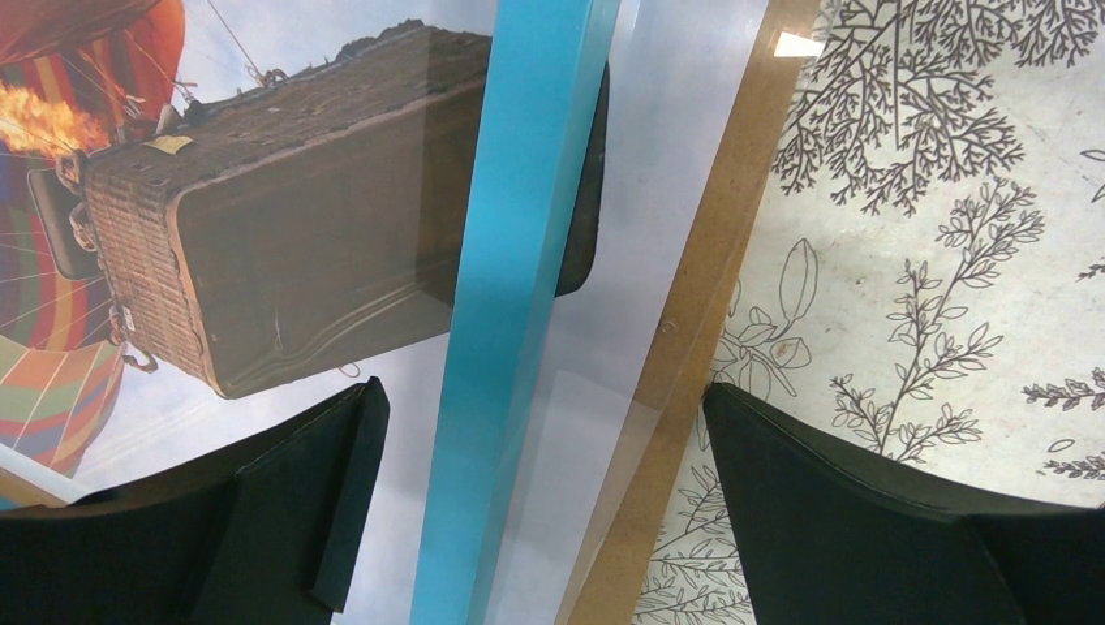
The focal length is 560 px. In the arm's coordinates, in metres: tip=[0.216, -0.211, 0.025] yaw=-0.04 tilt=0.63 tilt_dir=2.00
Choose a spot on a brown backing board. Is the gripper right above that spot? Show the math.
Brown backing board: pixel (611, 563)
Going straight down, the gripper lands at: (561, 370)
Error right in the picture ≈ 0.016 m
Error up in the picture ≈ -0.066 m
Picture right, in the arm's axes = (cos(yaw), sin(yaw)) = (cos(-0.04), sin(-0.04)) = (0.999, -0.040)
Picture up, in the arm's axes = (-sin(yaw), cos(yaw)) = (0.040, 0.999)
Move = error right * picture right + error up * picture up = 0.016 * (0.999, -0.040) + (-0.066) * (0.040, 0.999) = (0.013, -0.067) m
Goal = tip + move = (0.216, -0.211) + (0.013, -0.067) = (0.229, -0.278) m
Length of the move = sqrt(0.013^2 + (-0.067)^2) = 0.068 m
Lined up (within 0.02 m)? 0.068 >= 0.02, so no
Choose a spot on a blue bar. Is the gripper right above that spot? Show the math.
Blue bar: pixel (550, 44)
Going straight down, the gripper lands at: (561, 370)
Error right in the picture ≈ 0.005 m
Error up in the picture ≈ 0.082 m
Picture right, in the arm's axes = (cos(yaw), sin(yaw)) = (cos(-0.04), sin(-0.04)) = (0.999, -0.040)
Picture up, in the arm's axes = (-sin(yaw), cos(yaw)) = (0.040, 0.999)
Move = error right * picture right + error up * picture up = 0.005 * (0.999, -0.040) + 0.082 * (0.040, 0.999) = (0.008, 0.082) m
Goal = tip + move = (0.216, -0.211) + (0.008, 0.082) = (0.224, -0.129) m
Length of the move = sqrt(0.008^2 + 0.082^2) = 0.082 m
Lined up (within 0.02 m)? 0.082 >= 0.02, so no
